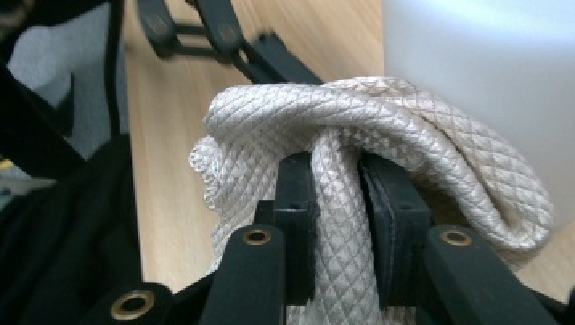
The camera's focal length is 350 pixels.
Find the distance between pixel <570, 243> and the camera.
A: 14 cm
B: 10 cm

A

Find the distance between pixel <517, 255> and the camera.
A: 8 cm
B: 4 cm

A

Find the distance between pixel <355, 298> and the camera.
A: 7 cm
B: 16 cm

A

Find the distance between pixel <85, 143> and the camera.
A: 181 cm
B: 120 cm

B

